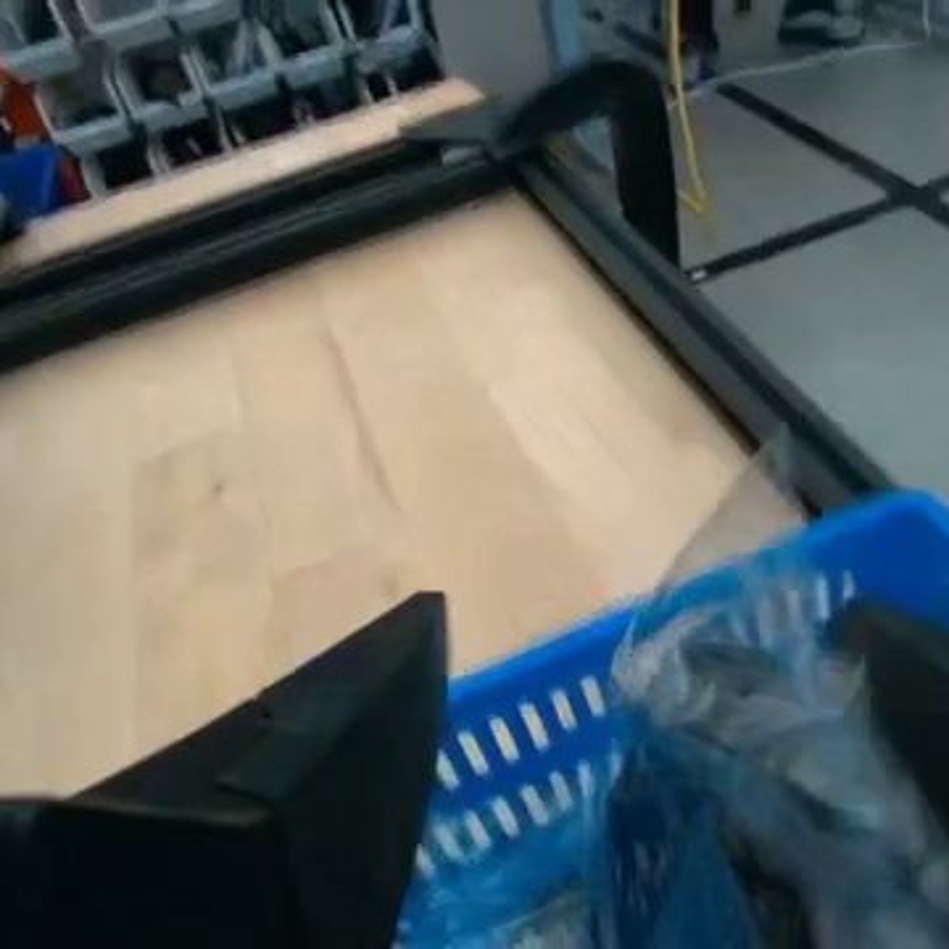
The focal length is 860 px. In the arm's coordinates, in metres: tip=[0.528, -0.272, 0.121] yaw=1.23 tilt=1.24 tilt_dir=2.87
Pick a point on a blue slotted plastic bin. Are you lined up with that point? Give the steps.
Blue slotted plastic bin: at (528, 755)
Going straight down, the gripper lands at: (691, 940)
Error right in the picture ≈ -0.027 m
Error up in the picture ≈ 0.023 m
Picture right, in the arm's axes = (cos(yaw), sin(yaw)) = (cos(1.23), sin(1.23)) = (0.334, 0.942)
Picture up, in the arm's axes = (-sin(yaw), cos(yaw)) = (-0.942, 0.334)
Move = error right × picture right + error up × picture up = -0.027 × (0.334, 0.942) + 0.023 × (-0.942, 0.334) = (-0.031, -0.018) m
Goal = tip + move = (0.528, -0.272) + (-0.031, -0.018) = (0.497, -0.290) m
Distance to move = √((-0.031)² + (-0.018)²) = 0.036 m
Lined up (within 0.02 m)? 0.036 ≥ 0.02, so no
